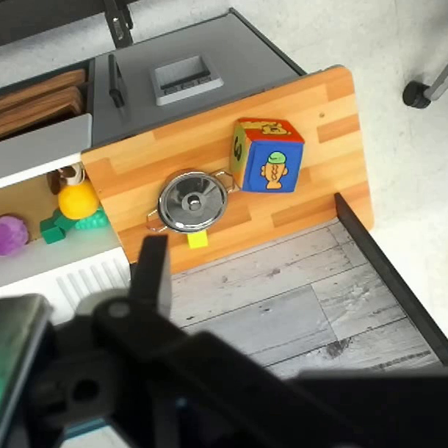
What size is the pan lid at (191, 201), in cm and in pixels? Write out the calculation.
True size: about 9.9 cm
Edges: (158, 201), (226, 201)
Size in the image = 226 - 158 = 68 px
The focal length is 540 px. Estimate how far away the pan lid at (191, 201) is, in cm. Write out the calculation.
Distance from the camera = focal length * true size / size in the image = 540 * 9.9 / 68 = 78.6 cm
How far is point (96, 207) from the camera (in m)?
0.84
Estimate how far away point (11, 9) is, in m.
0.50
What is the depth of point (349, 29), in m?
1.28
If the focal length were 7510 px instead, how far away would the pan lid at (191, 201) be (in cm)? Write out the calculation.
Distance from the camera = focal length * true size / size in the image = 7510 * 9.9 / 68 = 1093.4 cm
